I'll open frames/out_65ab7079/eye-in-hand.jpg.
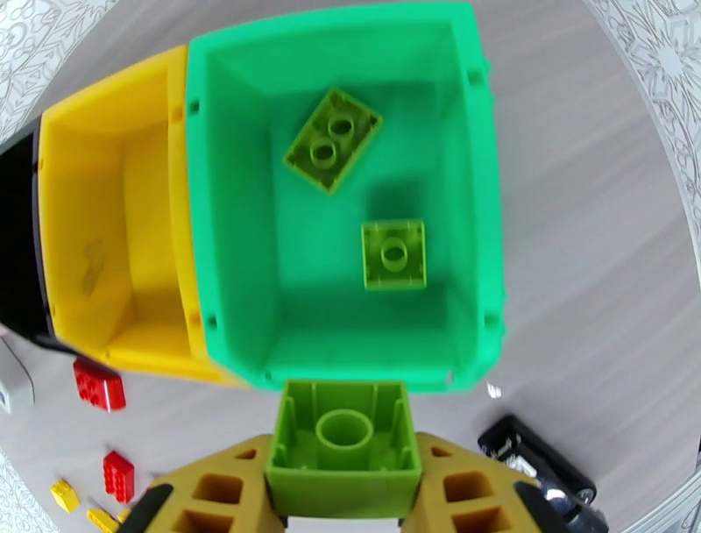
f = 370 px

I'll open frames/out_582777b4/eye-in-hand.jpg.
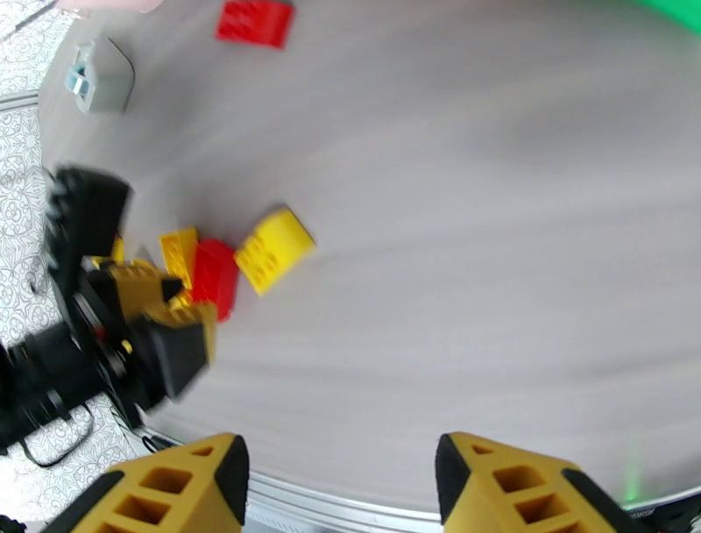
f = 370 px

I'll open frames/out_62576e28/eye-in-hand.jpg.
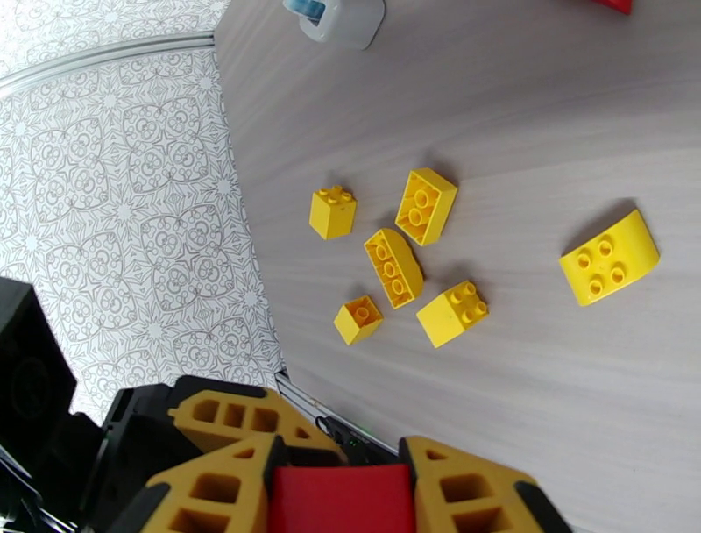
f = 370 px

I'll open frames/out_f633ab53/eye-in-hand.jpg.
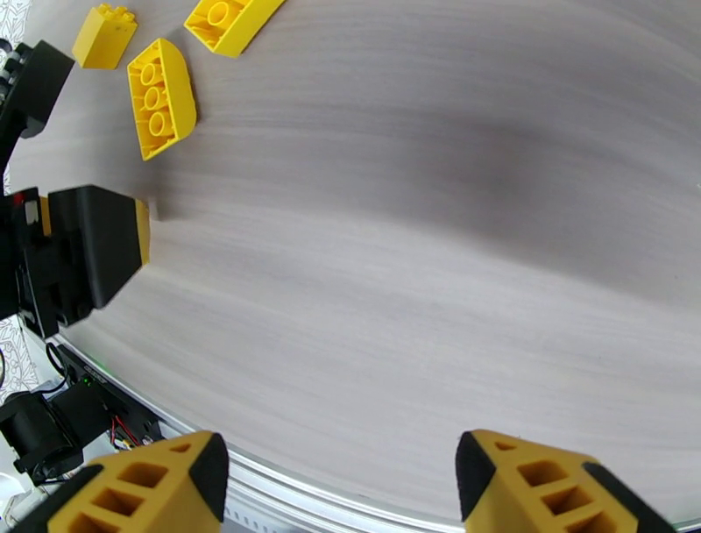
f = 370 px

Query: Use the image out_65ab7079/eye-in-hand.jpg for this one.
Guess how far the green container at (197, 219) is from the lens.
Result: I'd say 0.137 m.
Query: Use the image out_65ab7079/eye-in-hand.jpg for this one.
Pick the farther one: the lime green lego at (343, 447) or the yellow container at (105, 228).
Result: The yellow container is the farther one.
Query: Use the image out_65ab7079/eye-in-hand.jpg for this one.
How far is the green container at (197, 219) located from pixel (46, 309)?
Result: I'd say 0.137 m.
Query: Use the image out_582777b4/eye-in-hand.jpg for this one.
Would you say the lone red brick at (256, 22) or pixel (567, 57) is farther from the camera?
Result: The lone red brick at (256, 22) sits farther back.
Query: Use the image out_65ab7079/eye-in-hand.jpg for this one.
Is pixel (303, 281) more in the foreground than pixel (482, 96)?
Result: No.
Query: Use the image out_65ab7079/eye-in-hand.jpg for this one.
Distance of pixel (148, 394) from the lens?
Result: Maybe 0.259 m.
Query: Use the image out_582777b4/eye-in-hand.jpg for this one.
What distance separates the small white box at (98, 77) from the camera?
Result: 0.251 m, roughly.
